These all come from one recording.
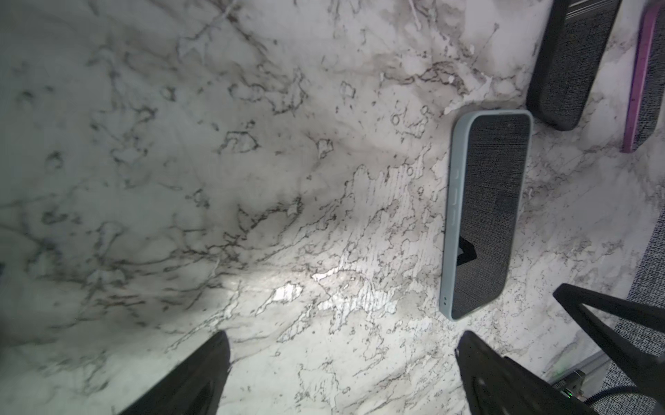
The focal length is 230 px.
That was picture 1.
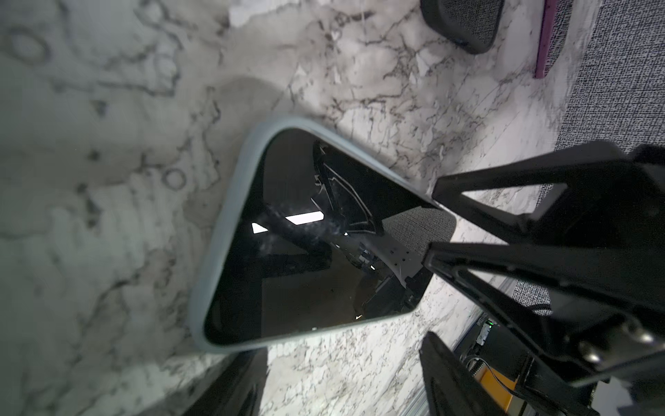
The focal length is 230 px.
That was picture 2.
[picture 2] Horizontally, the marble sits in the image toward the left.
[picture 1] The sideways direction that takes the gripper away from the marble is right.
